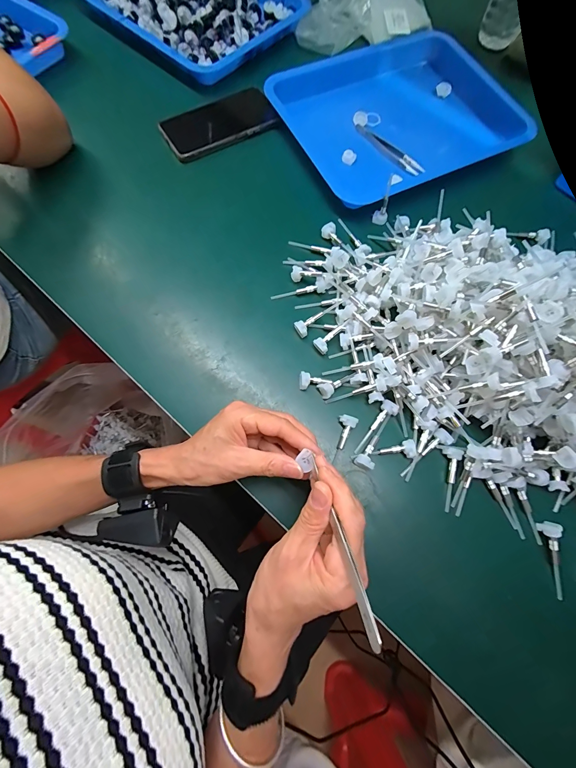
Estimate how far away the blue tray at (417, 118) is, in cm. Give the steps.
Edges: (264, 84), (537, 130)
True size across the line of sight ≈ 40.0 cm
Size in pixels = √((537 − 264)² + (130 − 84)²) = 277 px
Focal length ≈ 320 px
Distance = focal length × true size / size in pixels = 320 × 40.0 / 277 = 46.2 cm
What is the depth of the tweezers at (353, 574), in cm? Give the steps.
Edges: (332, 509), (379, 654)
True size across the line of sight ≈ 10.7 cm
Size in pixels = √((379 − 332)² + (654 − 509)²) = 152 px
Distance = focal length × true size / size in pixels = 320 × 10.7 / 152 = 22.5 cm
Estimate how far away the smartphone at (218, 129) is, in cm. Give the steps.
Edges: (168, 144), (272, 106)
True size across the line of sight ≈ 16.0 cm
Size in pixels = √((272 − 168)² + (144 − 106)²) = 111 px
Distance = focal length × true size / size in pixels = 320 × 16.0 / 111 = 46.1 cm
